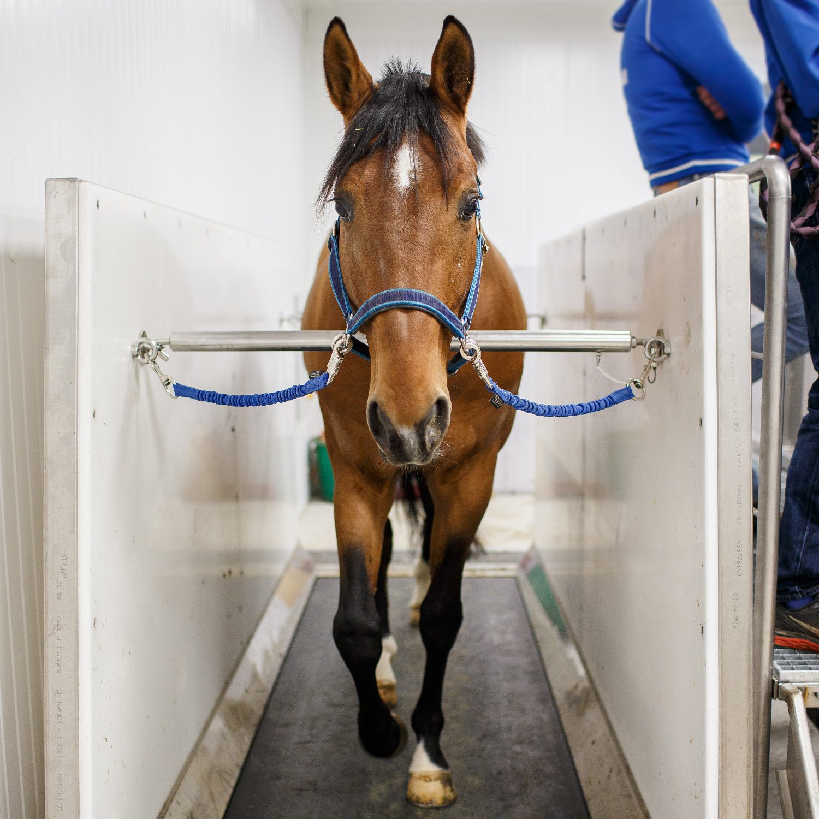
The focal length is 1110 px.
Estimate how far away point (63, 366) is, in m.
2.350
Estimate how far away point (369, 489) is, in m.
3.084
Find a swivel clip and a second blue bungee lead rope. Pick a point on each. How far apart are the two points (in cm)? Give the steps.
Swivel clip: at (150, 358), depth ≈ 262.8 cm
Second blue bungee lead rope: at (253, 399), depth ≈ 268.2 cm
Gap across the image ≈ 25.5 cm
Depth gap = 268.2 − 262.8 = 5.4 cm
Distance = √(gap across the image² + depth gap²) = √(25.5² + 5.4²) = 26.1 cm
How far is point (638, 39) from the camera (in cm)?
357.2
